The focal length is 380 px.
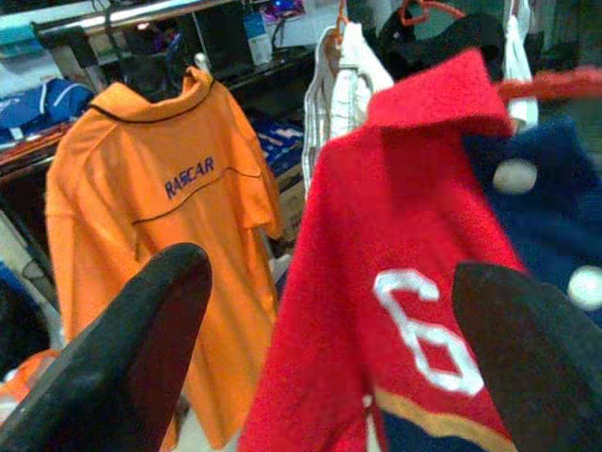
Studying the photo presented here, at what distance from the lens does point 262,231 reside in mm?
817

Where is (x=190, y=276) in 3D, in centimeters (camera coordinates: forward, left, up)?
(8.7, 2.6, -1.2)

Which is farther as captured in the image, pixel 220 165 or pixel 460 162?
pixel 220 165

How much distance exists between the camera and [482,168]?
160 mm

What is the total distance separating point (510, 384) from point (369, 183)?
130mm

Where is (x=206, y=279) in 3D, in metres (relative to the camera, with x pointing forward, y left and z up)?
(0.099, 0.025, -0.014)

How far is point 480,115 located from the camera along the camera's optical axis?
13.9 centimetres

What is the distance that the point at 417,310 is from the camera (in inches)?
8.43

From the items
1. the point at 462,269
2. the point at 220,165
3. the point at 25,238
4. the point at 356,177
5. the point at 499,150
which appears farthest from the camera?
the point at 25,238

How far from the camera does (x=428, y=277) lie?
0.199 m

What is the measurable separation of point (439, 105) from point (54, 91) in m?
1.330

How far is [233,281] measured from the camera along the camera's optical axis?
714mm

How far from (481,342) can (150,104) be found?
52.0 cm

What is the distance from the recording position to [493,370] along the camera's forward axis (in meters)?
0.083

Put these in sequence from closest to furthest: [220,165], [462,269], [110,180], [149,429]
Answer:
[149,429] < [462,269] < [110,180] < [220,165]

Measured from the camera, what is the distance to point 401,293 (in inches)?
8.47

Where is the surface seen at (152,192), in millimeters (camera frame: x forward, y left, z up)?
(558, 218, 46)

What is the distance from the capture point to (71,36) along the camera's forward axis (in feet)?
1.571

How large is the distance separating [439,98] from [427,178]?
0.126 feet

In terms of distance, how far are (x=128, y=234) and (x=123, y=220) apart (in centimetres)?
1.9

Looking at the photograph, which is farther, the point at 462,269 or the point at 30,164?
the point at 30,164

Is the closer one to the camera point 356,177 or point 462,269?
point 462,269
